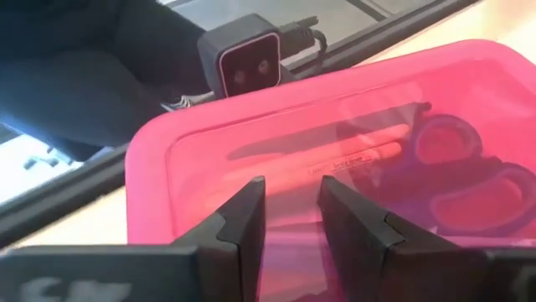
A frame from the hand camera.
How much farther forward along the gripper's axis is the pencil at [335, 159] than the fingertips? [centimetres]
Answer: 3.7 cm.
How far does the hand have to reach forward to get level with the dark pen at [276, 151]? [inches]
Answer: 1.3 in.
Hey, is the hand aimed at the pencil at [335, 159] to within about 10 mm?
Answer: Nope.
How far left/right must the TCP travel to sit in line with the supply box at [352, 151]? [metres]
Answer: Right: 0.035 m.
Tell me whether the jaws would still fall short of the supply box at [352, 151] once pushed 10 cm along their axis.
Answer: Nope.
